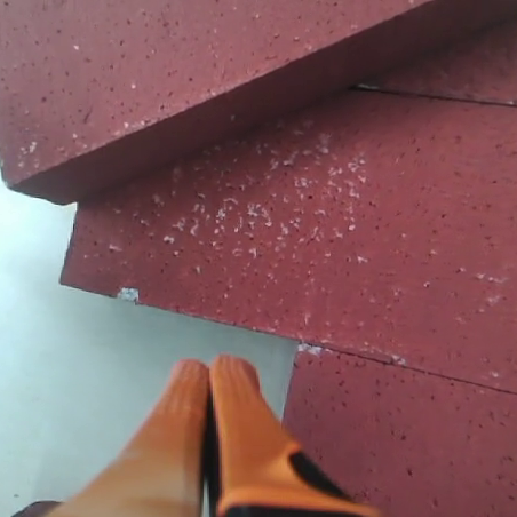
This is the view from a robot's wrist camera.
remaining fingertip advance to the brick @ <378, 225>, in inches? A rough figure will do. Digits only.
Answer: 6
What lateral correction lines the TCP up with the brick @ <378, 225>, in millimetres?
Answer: right 76
